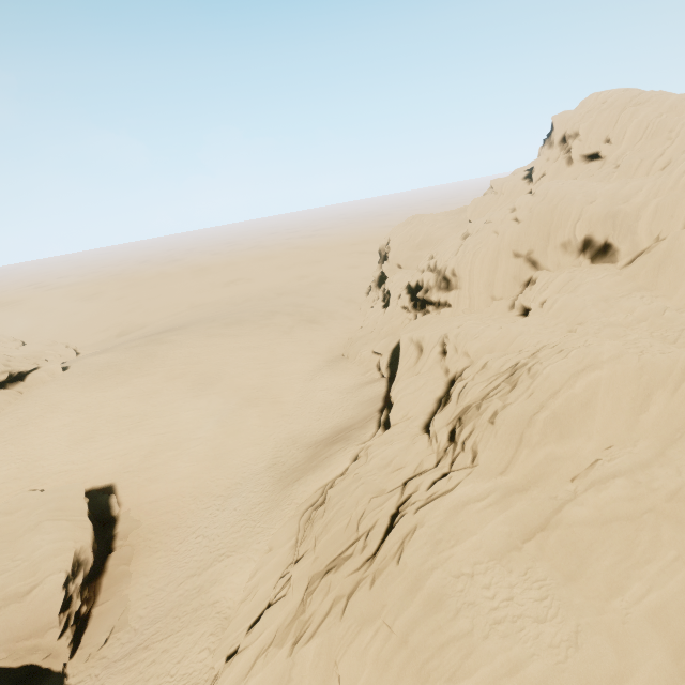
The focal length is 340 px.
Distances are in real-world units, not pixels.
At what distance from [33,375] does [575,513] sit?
5293 centimetres

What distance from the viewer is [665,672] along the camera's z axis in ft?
33.3

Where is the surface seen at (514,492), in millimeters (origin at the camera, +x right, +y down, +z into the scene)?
(6920, 6058, 13797)

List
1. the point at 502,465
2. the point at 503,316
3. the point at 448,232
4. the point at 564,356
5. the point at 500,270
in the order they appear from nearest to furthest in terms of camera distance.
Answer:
the point at 502,465 → the point at 564,356 → the point at 503,316 → the point at 500,270 → the point at 448,232

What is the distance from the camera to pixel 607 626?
35.2 feet

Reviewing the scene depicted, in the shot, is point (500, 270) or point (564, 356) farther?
point (500, 270)

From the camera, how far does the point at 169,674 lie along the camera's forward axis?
58.8 feet

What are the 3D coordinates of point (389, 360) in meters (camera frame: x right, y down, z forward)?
(5.46, 2.07, 40.19)

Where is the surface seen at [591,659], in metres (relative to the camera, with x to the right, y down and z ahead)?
(7.20, 9.18, 9.91)

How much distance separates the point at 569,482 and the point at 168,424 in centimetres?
3309

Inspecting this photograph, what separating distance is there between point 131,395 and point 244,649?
2890 centimetres

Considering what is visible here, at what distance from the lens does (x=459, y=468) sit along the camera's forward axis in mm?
15680

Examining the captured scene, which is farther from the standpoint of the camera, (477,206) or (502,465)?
(477,206)

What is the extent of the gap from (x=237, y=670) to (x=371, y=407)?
2181cm

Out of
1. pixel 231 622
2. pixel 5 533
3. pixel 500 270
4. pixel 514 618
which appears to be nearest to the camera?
pixel 514 618

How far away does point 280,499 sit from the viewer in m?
26.1

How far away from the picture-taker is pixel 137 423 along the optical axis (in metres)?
33.6

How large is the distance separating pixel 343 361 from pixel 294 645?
3360cm

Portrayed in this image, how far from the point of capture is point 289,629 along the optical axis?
15.2 metres

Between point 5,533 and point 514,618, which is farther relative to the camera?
point 5,533

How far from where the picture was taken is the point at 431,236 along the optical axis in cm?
5628

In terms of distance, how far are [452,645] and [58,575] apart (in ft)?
72.1

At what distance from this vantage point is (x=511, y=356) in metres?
19.3
